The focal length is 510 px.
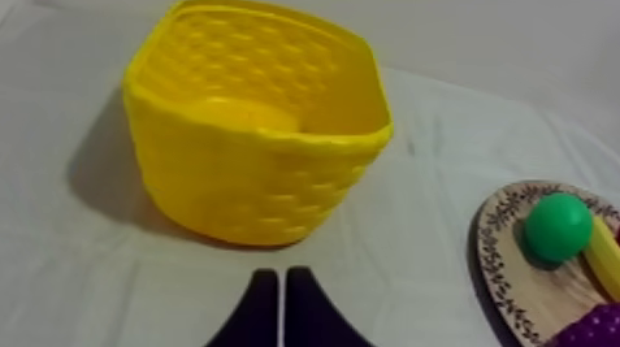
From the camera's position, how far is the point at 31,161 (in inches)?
15.37

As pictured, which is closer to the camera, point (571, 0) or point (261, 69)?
point (261, 69)

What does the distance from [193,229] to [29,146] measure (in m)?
0.182

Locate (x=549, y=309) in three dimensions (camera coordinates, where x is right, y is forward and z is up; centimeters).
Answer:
(21.6, 40.2, -12.0)

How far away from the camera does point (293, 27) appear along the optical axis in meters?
0.496

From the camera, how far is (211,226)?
0.363 m

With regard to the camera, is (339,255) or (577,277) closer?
(339,255)

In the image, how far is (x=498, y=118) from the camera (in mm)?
685

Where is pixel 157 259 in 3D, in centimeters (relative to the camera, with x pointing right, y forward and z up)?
(-11.0, 35.0, -6.2)

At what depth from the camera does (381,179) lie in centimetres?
49.5

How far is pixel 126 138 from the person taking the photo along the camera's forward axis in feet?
1.464

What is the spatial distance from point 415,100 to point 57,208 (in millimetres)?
465

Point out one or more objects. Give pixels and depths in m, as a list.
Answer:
- basket [247, 181]: 0.326 m
- grapes [611, 341]: 0.331 m
- pear [556, 226]: 0.426 m
- board [498, 259]: 0.430 m

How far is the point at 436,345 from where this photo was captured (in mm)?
351

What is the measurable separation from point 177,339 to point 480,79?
60.5 centimetres

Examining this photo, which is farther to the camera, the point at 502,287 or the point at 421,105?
the point at 421,105

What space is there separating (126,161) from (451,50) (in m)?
0.495

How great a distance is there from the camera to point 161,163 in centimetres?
33.3
